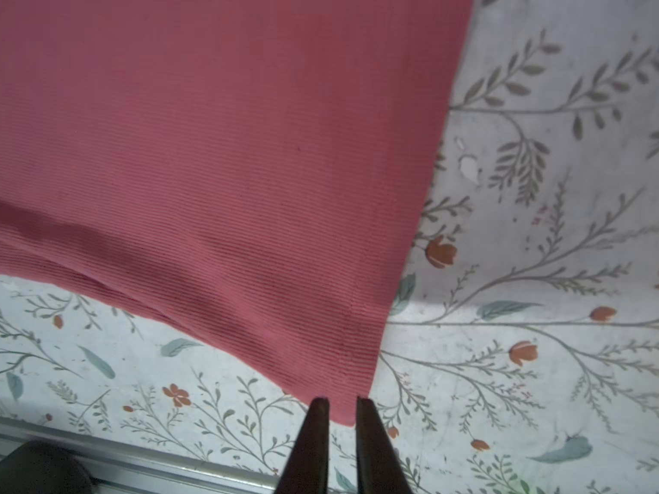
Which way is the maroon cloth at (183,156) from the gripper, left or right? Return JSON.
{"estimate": "left"}

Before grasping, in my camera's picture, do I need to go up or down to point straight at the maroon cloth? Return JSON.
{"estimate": "up"}

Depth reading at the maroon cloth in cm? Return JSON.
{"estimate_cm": 12.1}

